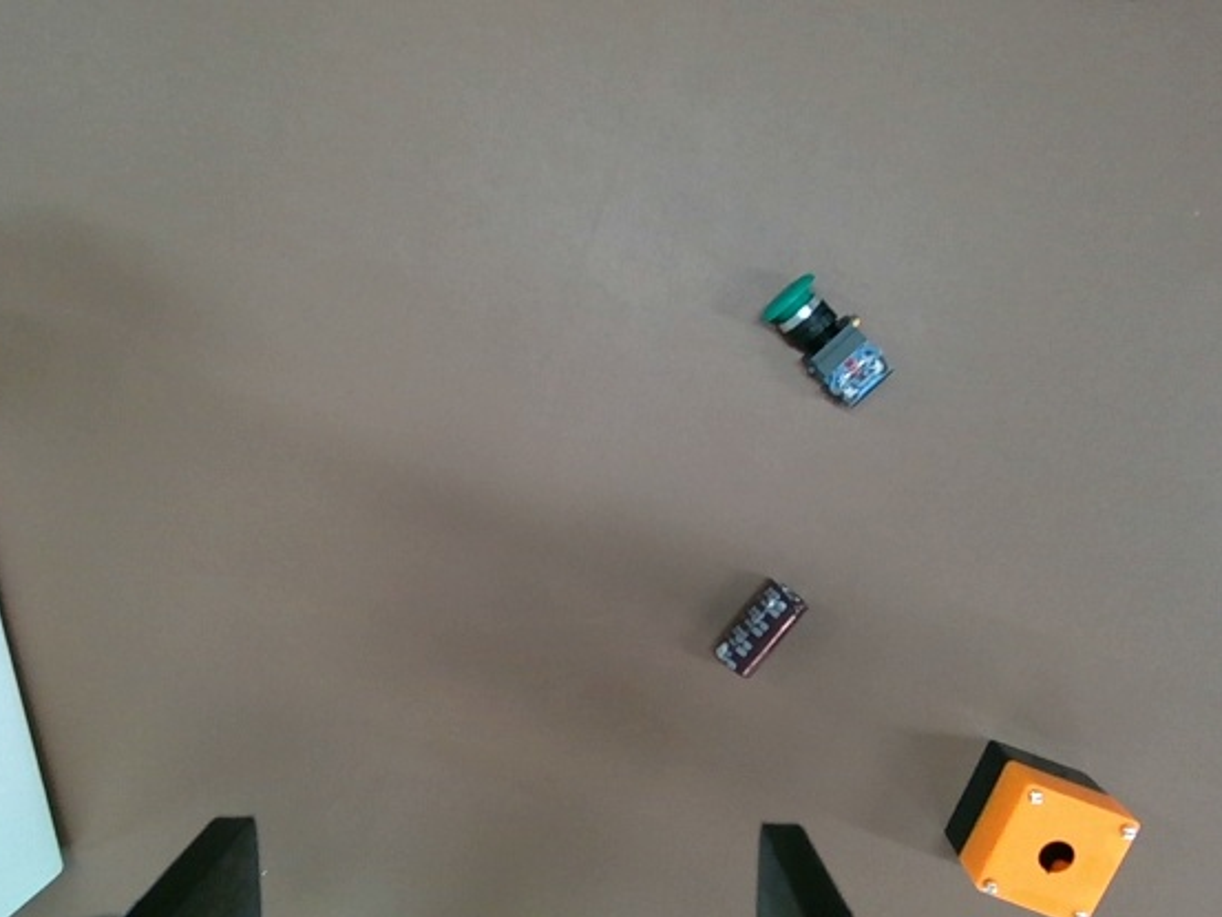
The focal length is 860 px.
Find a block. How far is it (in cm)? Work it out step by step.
Position in the image: (1037, 834)
Opposite edges: (1006, 901), (1071, 770)
Span in the image = √((1071 − 1006)² + (901 − 770)²) = 146 px
Actual span ≈ 9.2 cm
Depth = focal length × actual span / span in the image = 860 × 9.2 / 146 = 54.2 cm
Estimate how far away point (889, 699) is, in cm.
57.0
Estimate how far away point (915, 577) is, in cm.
55.3
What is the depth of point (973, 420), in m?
0.530
